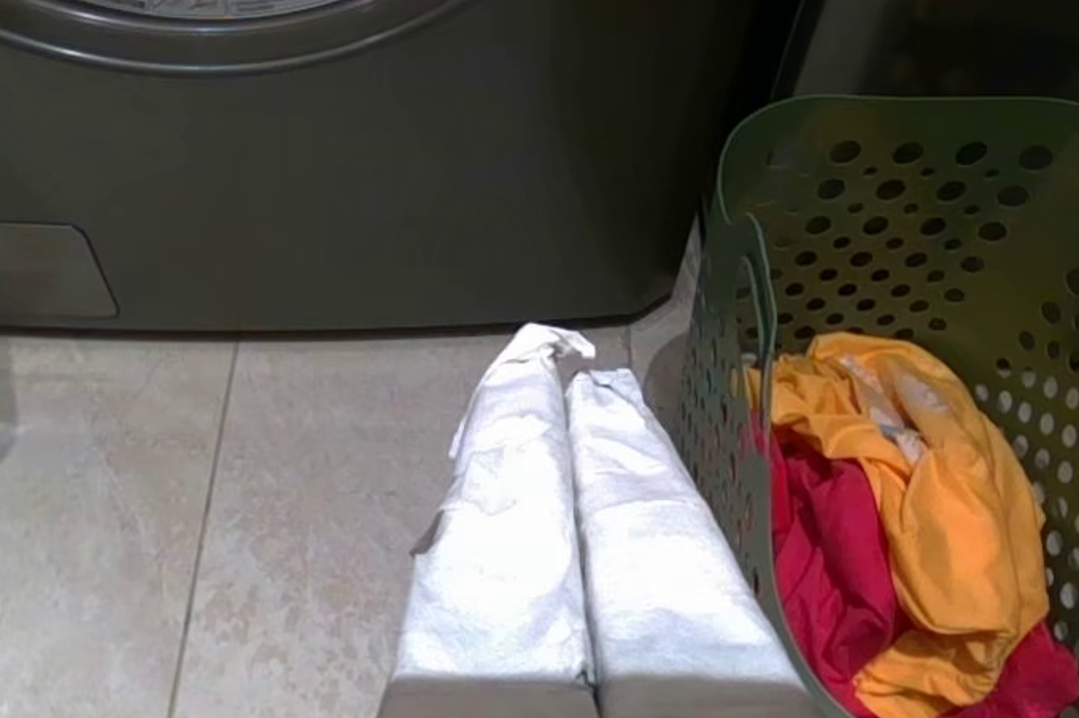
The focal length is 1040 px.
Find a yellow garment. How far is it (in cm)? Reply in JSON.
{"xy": [879, 405], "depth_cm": 69.1}
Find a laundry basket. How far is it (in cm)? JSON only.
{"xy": [984, 227], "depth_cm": 67.6}
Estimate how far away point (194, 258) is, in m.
0.786
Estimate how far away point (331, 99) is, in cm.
66.4
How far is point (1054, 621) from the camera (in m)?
0.673
